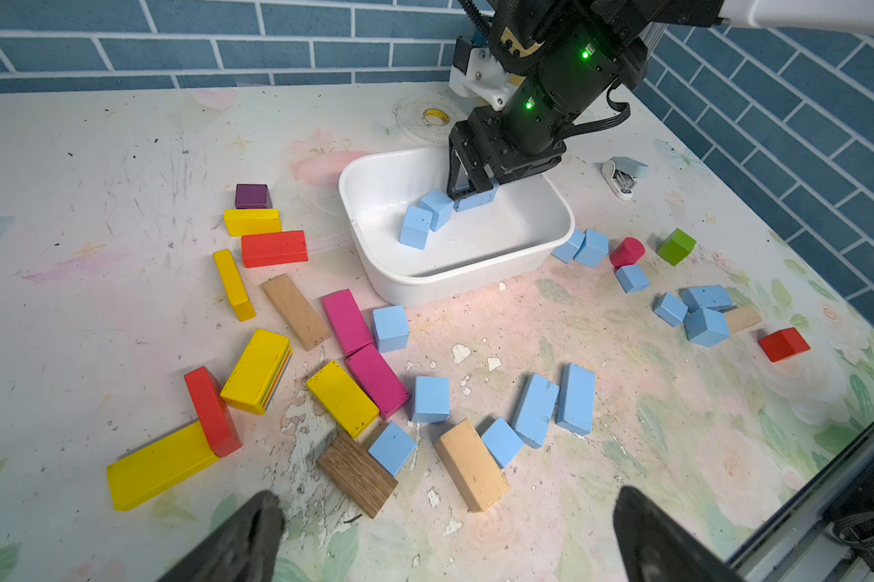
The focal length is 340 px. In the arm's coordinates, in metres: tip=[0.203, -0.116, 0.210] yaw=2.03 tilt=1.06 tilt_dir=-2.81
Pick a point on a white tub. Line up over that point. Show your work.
White tub: pixel (465, 283)
Where the gripper would land: (387, 519)
Offset right in the picture ≈ 0.060 m
Offset up in the picture ≈ 0.194 m
Picture right, in the arm's axes = (cos(yaw), sin(yaw)) = (cos(2.03), sin(2.03)) = (-0.443, 0.896)
Picture up, in the arm's axes = (-sin(yaw), cos(yaw)) = (-0.896, -0.443)
Move = offset right × picture right + offset up × picture up = 0.060 × (-0.443, 0.896) + 0.194 × (-0.896, -0.443) = (-0.200, -0.032) m
Goal = tip + move = (0.203, -0.116) + (-0.200, -0.032) = (0.003, -0.148) m
Distance to move = √((-0.200)² + (-0.032)²) = 0.203 m
Lined up to begin with (within 0.02 m)? 0.203 ≥ 0.02, so no
